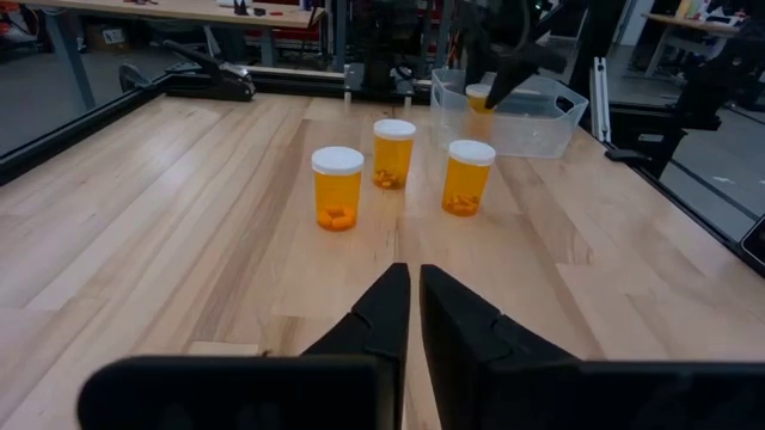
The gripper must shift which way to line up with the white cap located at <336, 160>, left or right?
Left.
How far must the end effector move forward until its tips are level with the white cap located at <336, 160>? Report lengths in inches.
9.5 inches.
